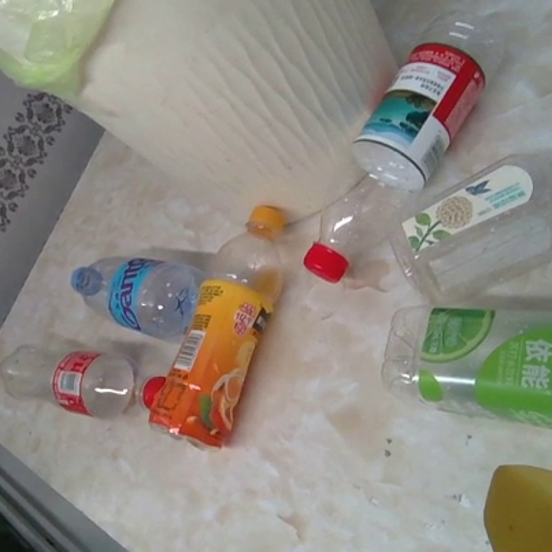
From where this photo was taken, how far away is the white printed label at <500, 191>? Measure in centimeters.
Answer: 32.1 cm
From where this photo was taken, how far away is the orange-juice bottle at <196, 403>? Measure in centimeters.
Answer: 39.7 cm
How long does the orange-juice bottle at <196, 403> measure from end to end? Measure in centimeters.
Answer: 20.5 cm
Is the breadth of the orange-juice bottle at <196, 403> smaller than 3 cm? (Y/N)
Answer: N
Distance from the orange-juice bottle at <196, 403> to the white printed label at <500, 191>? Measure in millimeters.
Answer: 246 mm
